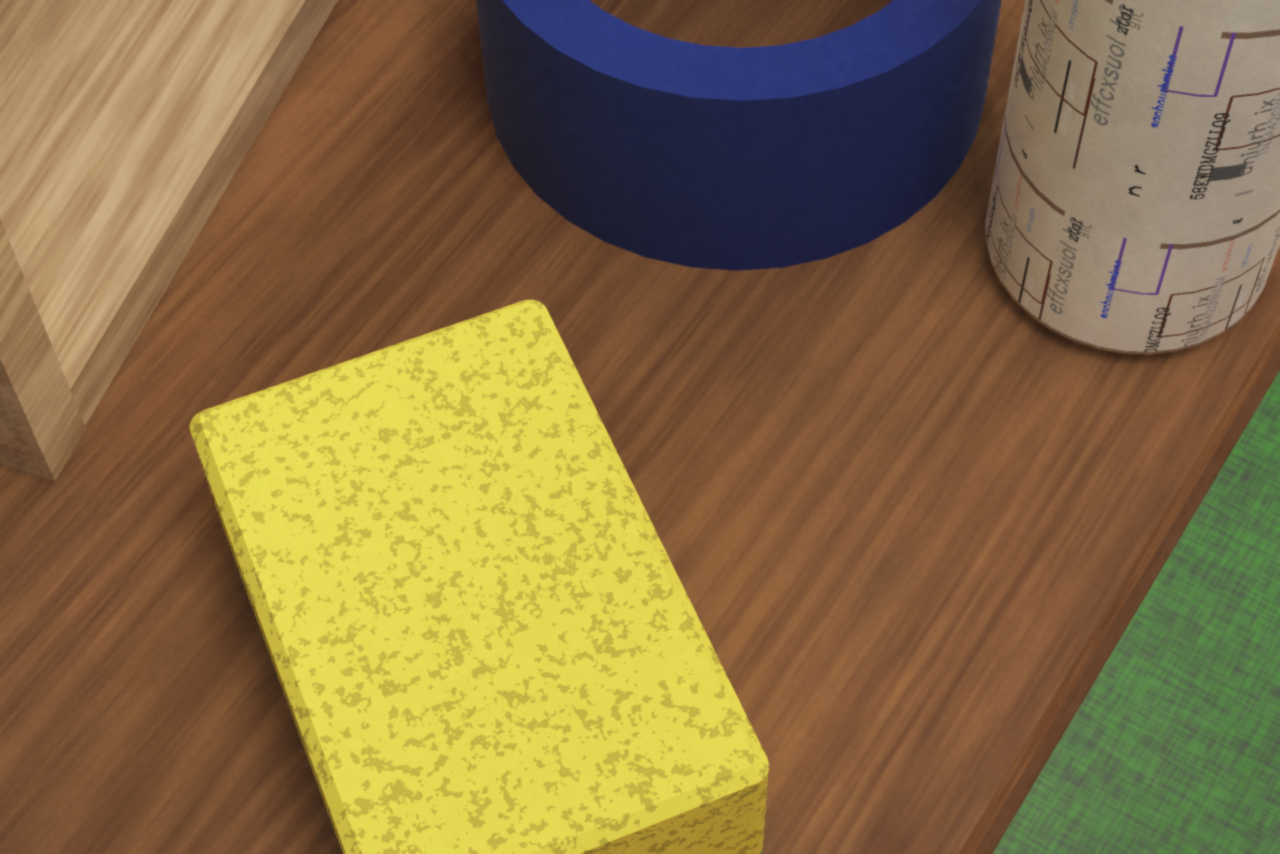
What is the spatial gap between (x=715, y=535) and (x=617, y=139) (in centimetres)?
7.3

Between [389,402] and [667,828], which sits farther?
[389,402]

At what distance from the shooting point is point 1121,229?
14.91 inches

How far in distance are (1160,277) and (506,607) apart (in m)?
0.131

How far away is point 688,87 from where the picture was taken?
38.5 centimetres

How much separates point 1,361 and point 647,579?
114mm

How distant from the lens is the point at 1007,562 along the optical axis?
0.388 metres

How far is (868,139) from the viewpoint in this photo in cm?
40.0

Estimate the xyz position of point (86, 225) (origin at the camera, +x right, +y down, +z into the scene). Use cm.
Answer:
(-10.3, -3.7, 41.6)

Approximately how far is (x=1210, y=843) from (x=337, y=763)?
3.374 ft

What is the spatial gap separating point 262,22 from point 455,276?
68 mm

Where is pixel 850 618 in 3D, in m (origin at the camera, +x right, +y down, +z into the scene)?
(0.036, 0.033, 0.382)

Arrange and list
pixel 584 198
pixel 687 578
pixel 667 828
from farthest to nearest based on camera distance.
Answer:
pixel 584 198, pixel 687 578, pixel 667 828

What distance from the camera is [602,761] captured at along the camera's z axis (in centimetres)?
32.6

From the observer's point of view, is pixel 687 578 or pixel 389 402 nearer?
pixel 389 402

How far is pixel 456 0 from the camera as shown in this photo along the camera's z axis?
46.3 centimetres

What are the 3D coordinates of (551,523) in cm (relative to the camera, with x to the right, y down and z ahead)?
(-1.4, 1.5, 34.8)

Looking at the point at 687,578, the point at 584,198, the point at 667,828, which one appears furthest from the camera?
the point at 584,198

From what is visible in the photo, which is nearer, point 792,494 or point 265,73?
point 792,494

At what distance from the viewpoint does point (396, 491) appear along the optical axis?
35.2cm

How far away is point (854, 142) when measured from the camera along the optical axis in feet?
1.308

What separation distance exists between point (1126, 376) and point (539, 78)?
0.392ft

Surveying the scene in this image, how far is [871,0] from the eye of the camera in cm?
46.1
